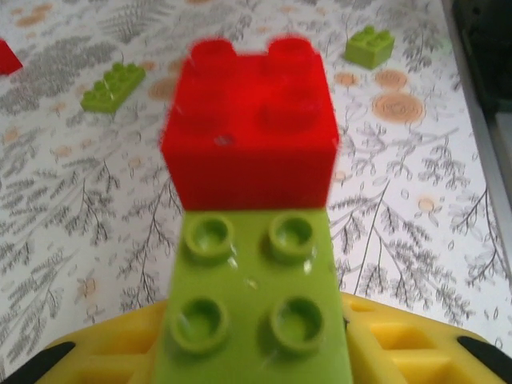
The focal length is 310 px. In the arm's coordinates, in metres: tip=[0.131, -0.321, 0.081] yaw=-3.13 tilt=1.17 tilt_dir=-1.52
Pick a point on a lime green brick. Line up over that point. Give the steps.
Lime green brick: at (253, 316)
Where the gripper would land: (264, 306)
Offset right in the picture ≈ 0.001 m
Offset up in the picture ≈ -0.017 m
Picture right, in the arm's axes = (cos(yaw), sin(yaw)) = (cos(-3.13), sin(-3.13)) = (-1.000, -0.012)
Picture up, in the arm's axes = (-sin(yaw), cos(yaw)) = (0.012, -1.000)
Move = offset right × picture right + offset up × picture up = 0.001 × (-1.000, -0.012) + (-0.017) × (0.012, -1.000) = (-0.001, 0.017) m
Goal = tip + move = (0.131, -0.321) + (-0.001, 0.017) = (0.130, -0.304) m
Distance to move = √((-0.001)² + 0.017²) = 0.017 m
Lined up before the move (within 0.02 m)? 0.017 < 0.02, so yes
